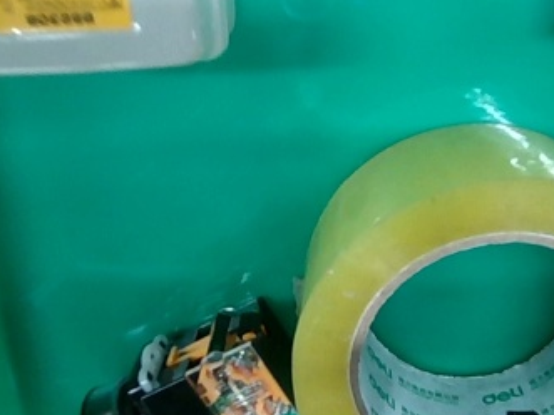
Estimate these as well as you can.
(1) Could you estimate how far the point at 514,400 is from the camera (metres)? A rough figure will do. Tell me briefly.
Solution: The range from the camera to the point at 514,400 is 0.21 metres.
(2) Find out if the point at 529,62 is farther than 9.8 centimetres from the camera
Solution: yes
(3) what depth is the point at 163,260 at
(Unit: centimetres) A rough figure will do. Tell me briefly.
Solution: The camera is separated from the point at 163,260 by 22 centimetres.
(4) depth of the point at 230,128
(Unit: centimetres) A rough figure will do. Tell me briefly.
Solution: The camera is separated from the point at 230,128 by 20 centimetres.
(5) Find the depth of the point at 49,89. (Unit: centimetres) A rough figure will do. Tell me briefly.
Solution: From the lens, the point at 49,89 is about 20 centimetres away.
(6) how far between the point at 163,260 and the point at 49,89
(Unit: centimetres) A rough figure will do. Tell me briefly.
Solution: Measured point to point, the point at 163,260 and the point at 49,89 are 6 centimetres apart.
